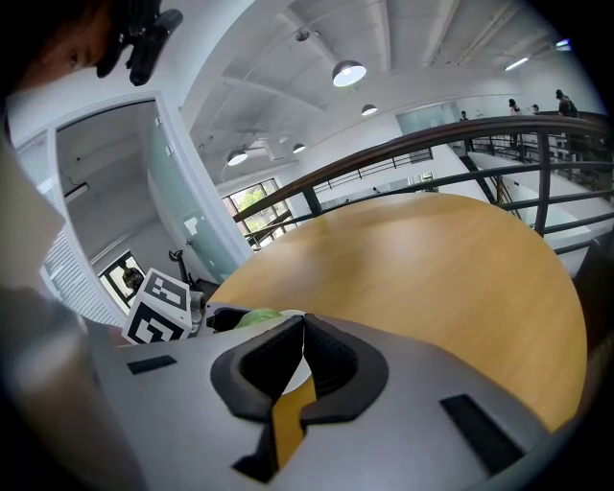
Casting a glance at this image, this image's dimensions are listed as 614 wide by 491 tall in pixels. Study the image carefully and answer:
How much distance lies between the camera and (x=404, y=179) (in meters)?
5.003

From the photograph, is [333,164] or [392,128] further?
[392,128]

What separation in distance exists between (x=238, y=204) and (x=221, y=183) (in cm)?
105.4

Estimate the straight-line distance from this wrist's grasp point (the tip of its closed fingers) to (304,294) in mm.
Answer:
208

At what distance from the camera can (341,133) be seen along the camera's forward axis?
5468mm

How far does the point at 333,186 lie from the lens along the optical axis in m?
6.245

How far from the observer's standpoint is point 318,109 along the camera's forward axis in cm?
483.5

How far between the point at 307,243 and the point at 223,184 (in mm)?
4979

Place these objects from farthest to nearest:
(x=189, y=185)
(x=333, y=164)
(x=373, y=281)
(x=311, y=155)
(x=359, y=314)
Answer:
(x=311, y=155)
(x=189, y=185)
(x=333, y=164)
(x=373, y=281)
(x=359, y=314)

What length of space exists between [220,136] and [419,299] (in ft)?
17.415

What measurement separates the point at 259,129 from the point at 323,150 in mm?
3106

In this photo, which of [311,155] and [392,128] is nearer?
[392,128]

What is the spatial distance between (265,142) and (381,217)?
4.711m

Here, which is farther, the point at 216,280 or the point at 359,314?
the point at 216,280

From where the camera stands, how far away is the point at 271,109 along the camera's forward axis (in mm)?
3662

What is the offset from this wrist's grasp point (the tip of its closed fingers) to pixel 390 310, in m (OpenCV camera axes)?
(0.131, 0.052, 0.078)

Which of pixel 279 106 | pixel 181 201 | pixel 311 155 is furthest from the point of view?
pixel 311 155

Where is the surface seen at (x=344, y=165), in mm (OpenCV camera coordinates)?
(182, -363, 644)

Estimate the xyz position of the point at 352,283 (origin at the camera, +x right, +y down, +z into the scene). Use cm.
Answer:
(8.9, 8.6, 27.0)

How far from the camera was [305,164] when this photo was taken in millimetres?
6735

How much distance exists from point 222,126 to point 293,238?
4.616 metres

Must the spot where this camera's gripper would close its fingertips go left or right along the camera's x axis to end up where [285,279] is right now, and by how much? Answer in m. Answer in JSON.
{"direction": "left", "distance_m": 0.055}

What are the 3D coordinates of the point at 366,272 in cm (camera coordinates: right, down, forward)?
(11.9, 6.7, 27.7)

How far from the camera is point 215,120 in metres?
2.720

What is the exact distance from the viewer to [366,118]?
473.2 cm

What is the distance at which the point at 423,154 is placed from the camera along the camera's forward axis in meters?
4.569

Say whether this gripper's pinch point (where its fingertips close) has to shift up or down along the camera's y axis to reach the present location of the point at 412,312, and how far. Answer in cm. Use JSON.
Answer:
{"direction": "down", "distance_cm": 4.9}
